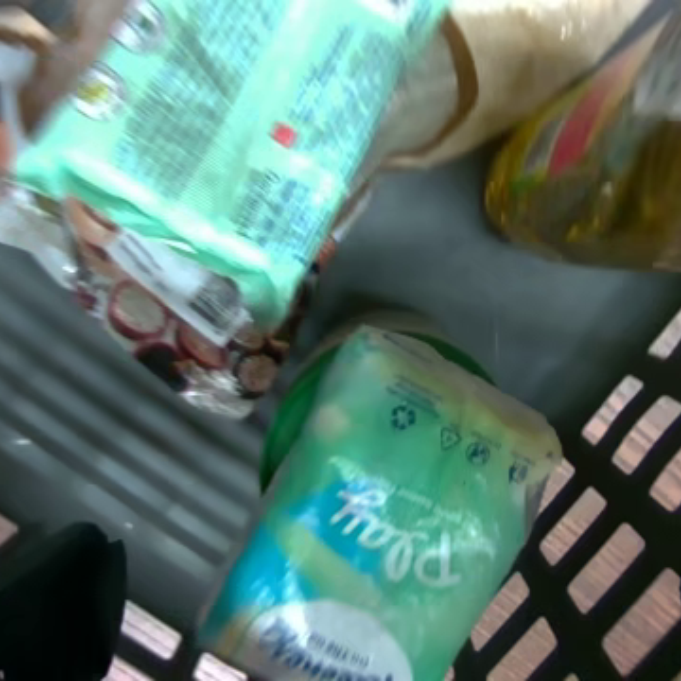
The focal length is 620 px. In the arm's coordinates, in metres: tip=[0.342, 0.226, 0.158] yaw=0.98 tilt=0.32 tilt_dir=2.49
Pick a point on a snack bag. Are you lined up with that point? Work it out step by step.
Snack bag: pixel (369, 570)
Where the gripper would land: (374, 500)
Error right in the image ≈ -0.001 m
Error up in the image ≈ -0.015 m
Image right, in the arm's axes = (cos(yaw), sin(yaw)) = (cos(0.98), sin(0.98)) = (0.557, 0.830)
Image up, in the arm's axes = (-sin(yaw), cos(yaw)) = (-0.830, 0.557)
Move = error right * image right + error up * image up = -0.001 * (0.557, 0.830) + (-0.015) * (-0.830, 0.557) = (0.012, -0.009) m
New position = tip + move = (0.342, 0.226) + (0.012, -0.009) = (0.354, 0.217) m
Length of the move = sqrt(0.012^2 + (-0.009)^2) = 0.015 m
Lined up (within 0.02 m)? 0.015 < 0.02, so yes
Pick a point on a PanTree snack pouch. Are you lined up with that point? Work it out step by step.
PanTree snack pouch: pixel (205, 139)
Where the gripper would land: (374, 500)
Error right in the image ≈ -0.045 m
Error up in the image ≈ 0.076 m
Image right, in the arm's axes = (cos(yaw), sin(yaw)) = (cos(0.98), sin(0.98)) = (0.557, 0.830)
Image up, in the arm's axes = (-sin(yaw), cos(yaw)) = (-0.830, 0.557)
Move = error right * image right + error up * image up = -0.045 * (0.557, 0.830) + 0.076 * (-0.830, 0.557) = (-0.088, 0.005) m
New position = tip + move = (0.342, 0.226) + (-0.088, 0.005) = (0.254, 0.231) m
Length of the move = sqrt((-0.088)^2 + 0.005^2) = 0.088 m
Lined up (within 0.02 m)? 0.088 >= 0.02, so no
